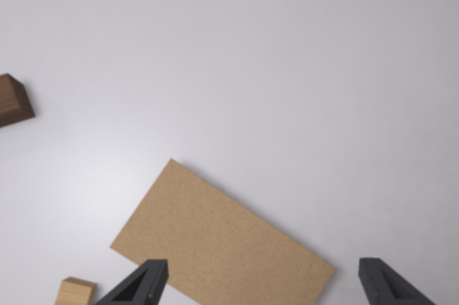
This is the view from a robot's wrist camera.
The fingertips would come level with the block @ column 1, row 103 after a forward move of 25.3 cm.
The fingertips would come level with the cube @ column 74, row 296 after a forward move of 21.1 cm.
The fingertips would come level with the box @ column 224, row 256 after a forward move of 22.2 cm.
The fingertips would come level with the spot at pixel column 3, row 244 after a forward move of 24.1 cm.
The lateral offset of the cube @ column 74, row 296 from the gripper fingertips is 16.1 cm to the left.
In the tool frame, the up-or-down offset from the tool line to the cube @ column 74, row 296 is 14.6 cm down.
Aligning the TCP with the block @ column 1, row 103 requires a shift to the left.
